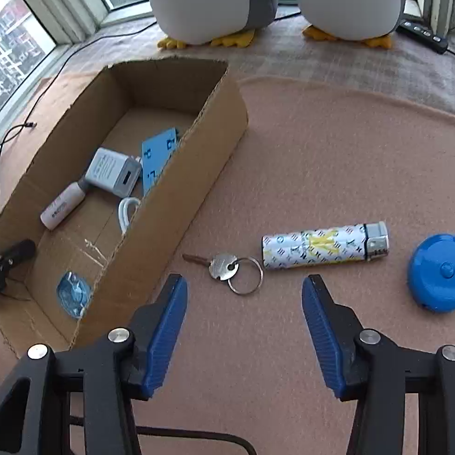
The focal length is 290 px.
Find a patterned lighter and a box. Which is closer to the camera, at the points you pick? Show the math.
Patterned lighter: at (362, 241), depth ≈ 16.8 cm
Box: at (135, 101), depth ≈ 29.9 cm
Comparison: 16.8 < 29.9
Closer: patterned lighter
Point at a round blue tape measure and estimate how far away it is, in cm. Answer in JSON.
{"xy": [444, 268], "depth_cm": 14.2}
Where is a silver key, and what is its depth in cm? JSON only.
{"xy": [225, 264], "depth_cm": 19.4}
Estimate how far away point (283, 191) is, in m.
0.210
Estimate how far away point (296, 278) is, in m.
0.179
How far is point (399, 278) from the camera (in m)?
0.160
